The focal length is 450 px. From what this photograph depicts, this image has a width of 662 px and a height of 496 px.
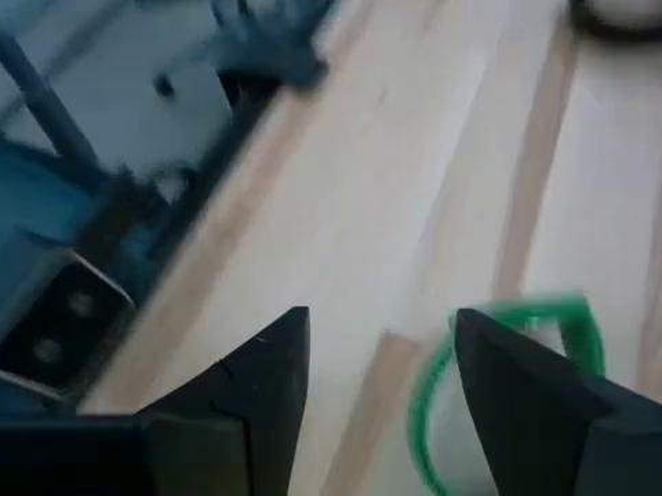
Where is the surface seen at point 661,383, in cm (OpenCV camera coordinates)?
(11.4, 4.7, 15.0)

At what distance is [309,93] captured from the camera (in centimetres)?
24.6

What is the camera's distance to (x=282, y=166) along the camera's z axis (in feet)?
0.731

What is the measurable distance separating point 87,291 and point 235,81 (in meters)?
0.150

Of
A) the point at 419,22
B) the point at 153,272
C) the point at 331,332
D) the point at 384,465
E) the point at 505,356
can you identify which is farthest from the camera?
the point at 419,22

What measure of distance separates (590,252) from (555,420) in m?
0.137

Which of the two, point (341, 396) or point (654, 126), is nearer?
point (341, 396)

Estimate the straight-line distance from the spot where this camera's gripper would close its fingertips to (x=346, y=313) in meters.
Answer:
0.072

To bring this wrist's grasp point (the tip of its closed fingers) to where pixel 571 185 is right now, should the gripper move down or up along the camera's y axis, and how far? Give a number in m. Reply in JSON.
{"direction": "up", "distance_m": 0.047}

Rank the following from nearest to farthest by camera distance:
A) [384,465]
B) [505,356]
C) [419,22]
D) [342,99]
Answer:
1. [505,356]
2. [384,465]
3. [342,99]
4. [419,22]

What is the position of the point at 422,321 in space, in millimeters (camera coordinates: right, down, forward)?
(36, 29, 174)

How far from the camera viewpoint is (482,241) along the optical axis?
0.187 m

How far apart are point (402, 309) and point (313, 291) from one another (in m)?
0.037

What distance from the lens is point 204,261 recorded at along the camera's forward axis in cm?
20.2

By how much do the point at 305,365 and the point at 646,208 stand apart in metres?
0.168

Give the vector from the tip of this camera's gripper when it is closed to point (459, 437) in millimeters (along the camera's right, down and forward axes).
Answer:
(31, 46, 43)

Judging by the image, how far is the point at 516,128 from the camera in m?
0.214

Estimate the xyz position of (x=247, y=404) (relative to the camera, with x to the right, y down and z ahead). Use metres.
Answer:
(-0.012, 0.022, 0.062)

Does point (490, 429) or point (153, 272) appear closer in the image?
point (490, 429)

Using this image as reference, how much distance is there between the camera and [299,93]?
0.247 m

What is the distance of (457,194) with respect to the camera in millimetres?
200

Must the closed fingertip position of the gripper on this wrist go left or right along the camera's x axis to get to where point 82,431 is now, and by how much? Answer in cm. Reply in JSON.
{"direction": "left", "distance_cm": 3.3}

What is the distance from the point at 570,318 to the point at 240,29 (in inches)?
9.44

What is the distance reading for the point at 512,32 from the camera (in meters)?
0.248

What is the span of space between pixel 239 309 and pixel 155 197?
0.061m

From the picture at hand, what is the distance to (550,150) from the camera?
0.205 m
